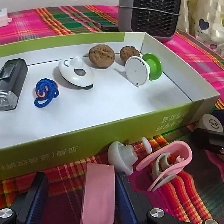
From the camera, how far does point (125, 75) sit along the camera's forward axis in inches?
8.86

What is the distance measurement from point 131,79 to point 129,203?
0.15 meters

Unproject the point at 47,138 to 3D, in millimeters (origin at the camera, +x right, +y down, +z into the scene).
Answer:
(-36, 15, 100)

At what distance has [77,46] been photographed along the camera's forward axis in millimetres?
223

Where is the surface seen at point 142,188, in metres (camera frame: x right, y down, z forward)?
(0.023, 0.054, 0.127)

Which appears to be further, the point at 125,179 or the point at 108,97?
the point at 108,97

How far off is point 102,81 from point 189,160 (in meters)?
0.12

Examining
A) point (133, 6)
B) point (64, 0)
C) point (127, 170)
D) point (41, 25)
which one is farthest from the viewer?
point (64, 0)

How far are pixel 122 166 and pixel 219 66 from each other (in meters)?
0.33

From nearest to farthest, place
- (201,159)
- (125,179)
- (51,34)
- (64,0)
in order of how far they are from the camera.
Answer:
(125,179) < (201,159) < (51,34) < (64,0)

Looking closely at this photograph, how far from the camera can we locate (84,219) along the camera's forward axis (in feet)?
0.28

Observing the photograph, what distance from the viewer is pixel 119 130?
12.8 cm

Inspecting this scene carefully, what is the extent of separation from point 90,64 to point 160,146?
131 millimetres

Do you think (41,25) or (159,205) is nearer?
(159,205)

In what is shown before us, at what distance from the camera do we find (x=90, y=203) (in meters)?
0.09

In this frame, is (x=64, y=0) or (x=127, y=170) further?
(x=64, y=0)

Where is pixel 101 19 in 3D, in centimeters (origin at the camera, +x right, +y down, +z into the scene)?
(-1.7, -20.9, 39.1)

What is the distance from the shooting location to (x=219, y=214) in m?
0.12

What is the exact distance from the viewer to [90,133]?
115mm

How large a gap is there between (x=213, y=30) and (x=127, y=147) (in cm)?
78.6

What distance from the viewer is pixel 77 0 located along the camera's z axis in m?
0.52

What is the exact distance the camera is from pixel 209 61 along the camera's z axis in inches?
13.28

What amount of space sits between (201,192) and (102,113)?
0.370ft
